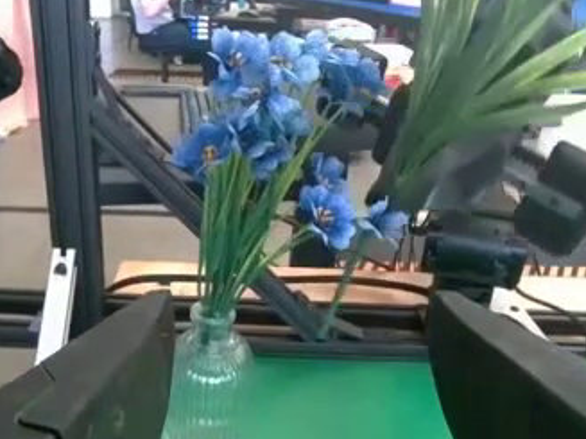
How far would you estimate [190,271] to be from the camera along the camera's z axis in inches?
25.74

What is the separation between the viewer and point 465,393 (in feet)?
0.301

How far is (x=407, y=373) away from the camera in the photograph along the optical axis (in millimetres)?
540

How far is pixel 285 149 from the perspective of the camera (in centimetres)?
29.0

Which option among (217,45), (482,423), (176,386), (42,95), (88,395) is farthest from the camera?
(42,95)

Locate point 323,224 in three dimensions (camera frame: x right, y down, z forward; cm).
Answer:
(1.4, 0.3, 29.2)

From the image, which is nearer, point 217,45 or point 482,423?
point 482,423

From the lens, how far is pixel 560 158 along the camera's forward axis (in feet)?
1.083

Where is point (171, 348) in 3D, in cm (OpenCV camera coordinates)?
(-2.1, 2.2, 9.6)

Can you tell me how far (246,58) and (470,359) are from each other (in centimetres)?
21.5

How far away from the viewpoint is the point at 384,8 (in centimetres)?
92.6

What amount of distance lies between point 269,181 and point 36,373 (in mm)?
239

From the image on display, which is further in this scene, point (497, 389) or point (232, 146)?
point (232, 146)

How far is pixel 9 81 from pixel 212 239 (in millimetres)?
357

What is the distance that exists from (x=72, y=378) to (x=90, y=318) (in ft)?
1.575

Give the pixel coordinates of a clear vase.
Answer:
(203, 396)

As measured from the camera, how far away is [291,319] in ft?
1.770

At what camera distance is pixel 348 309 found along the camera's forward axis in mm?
605
